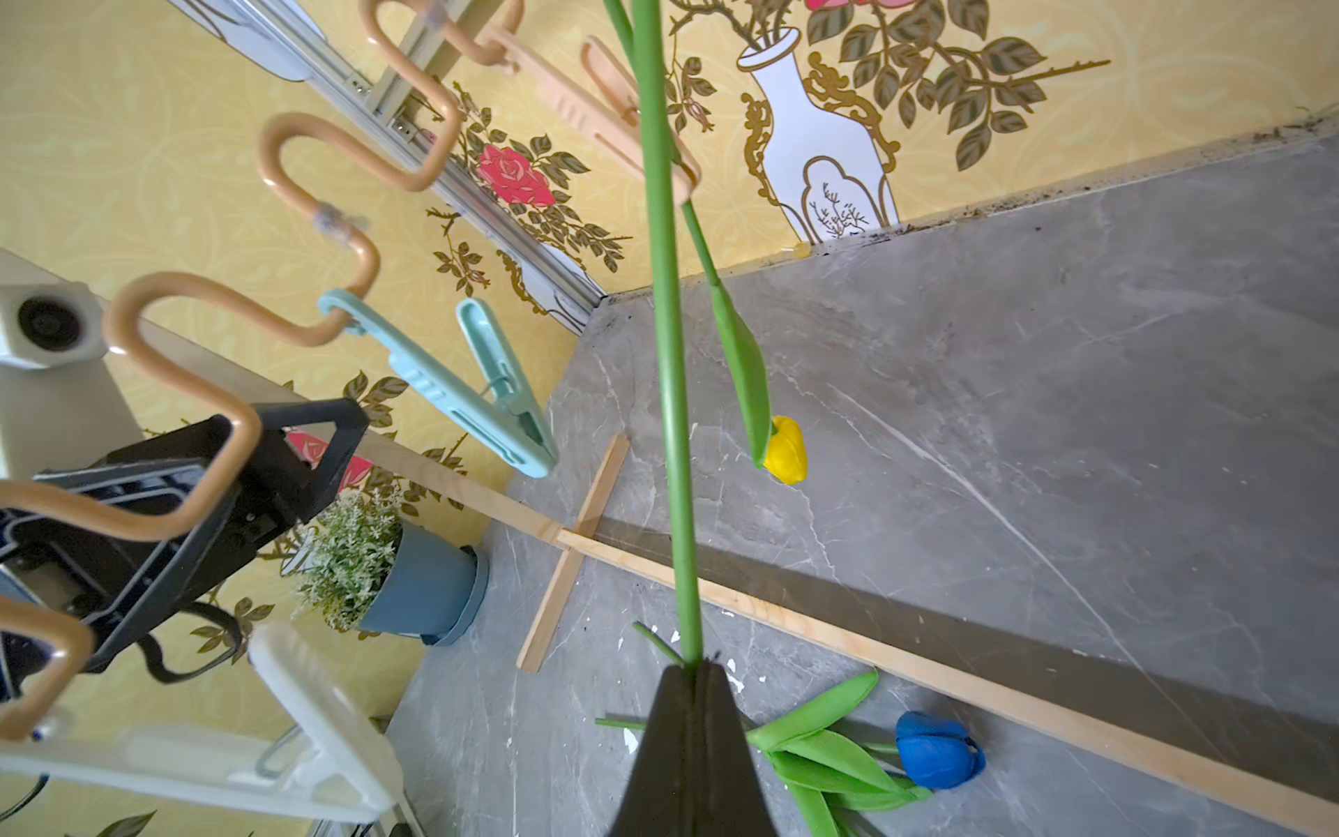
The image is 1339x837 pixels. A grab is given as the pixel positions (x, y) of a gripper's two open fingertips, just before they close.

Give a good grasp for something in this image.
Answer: [[939, 695], [956, 815]]

